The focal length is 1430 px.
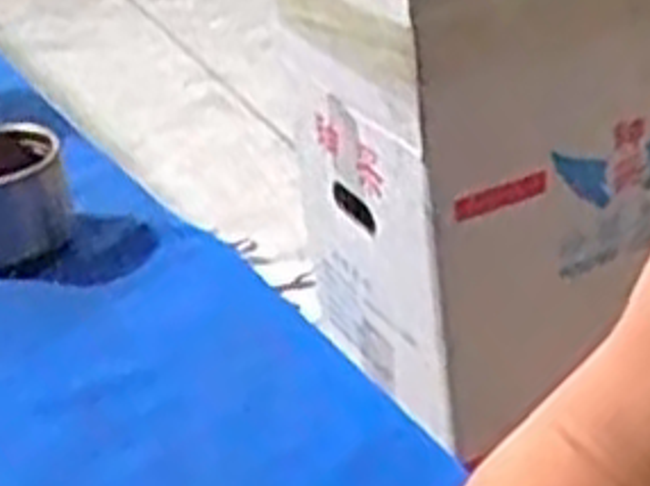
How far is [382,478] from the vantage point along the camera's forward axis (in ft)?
1.776

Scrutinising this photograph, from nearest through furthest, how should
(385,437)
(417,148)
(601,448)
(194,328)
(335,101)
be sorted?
(601,448)
(385,437)
(194,328)
(417,148)
(335,101)

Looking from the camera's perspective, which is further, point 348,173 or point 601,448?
point 348,173

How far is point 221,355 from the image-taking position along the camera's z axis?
0.613 m

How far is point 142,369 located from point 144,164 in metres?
1.598

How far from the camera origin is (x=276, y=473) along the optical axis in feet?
1.828

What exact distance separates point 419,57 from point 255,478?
619 mm

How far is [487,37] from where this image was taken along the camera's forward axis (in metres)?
1.138

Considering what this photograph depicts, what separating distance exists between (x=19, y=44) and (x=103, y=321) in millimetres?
1951

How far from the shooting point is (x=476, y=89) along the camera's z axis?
1148mm

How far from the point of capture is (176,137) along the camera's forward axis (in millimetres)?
2275

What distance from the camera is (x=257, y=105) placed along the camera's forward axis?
2426 mm

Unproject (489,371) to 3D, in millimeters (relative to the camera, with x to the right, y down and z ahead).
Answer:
(143, 112, 1256)

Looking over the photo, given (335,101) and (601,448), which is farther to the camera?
(335,101)

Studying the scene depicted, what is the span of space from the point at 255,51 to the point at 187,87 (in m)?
0.202

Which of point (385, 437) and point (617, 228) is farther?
point (617, 228)

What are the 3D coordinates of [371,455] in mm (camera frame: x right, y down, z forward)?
(18, 83, 555)

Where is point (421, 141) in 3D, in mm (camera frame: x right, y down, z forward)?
(76, -80, 1156)

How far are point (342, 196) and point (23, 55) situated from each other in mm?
1312

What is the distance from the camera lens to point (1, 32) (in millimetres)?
2523

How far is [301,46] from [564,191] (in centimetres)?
28.1

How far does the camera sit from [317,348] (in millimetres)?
610

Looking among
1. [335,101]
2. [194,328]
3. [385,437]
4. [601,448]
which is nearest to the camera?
[601,448]
